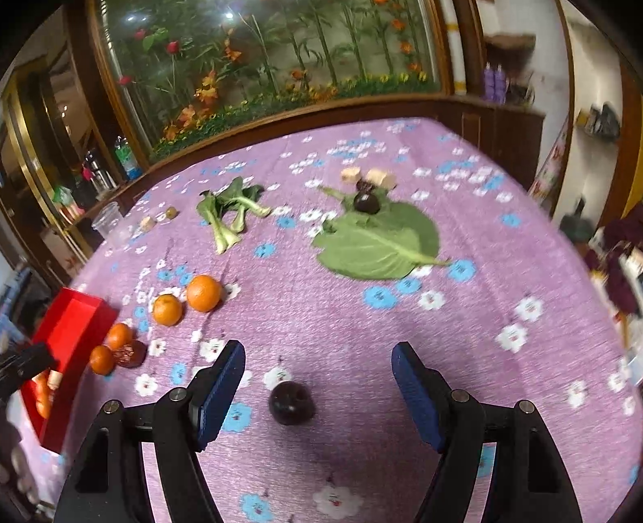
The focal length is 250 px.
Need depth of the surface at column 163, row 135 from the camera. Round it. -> 45 inches.
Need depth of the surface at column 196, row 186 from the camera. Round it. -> 20 inches.
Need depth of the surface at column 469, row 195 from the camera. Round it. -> 10 inches.
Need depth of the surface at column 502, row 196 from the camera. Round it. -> 10 inches.
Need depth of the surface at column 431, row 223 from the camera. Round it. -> 10 inches.
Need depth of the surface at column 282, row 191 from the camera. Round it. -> 15 inches.
